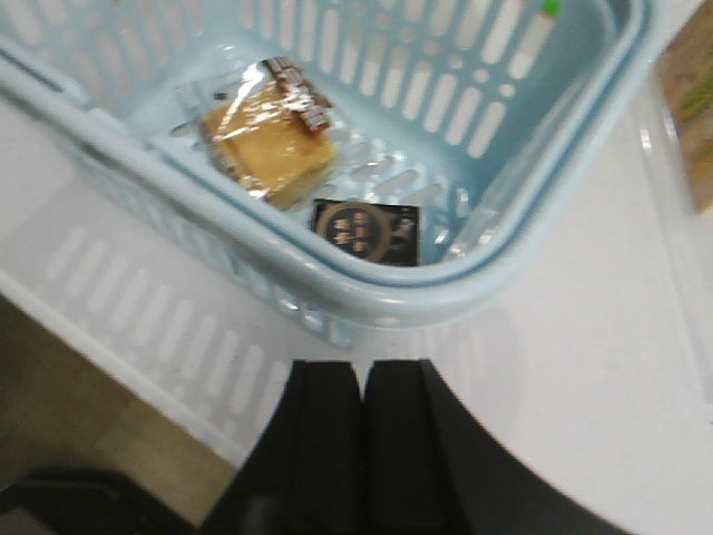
Input: What's the distance from my viewpoint to the point at x=584, y=27?
Output: 27.6 cm
Input: What's the distance from my viewpoint to the point at x=48, y=254?
Output: 37.4 cm
Input: What's the distance from my viewpoint to the point at x=65, y=399?
Output: 110.4 cm
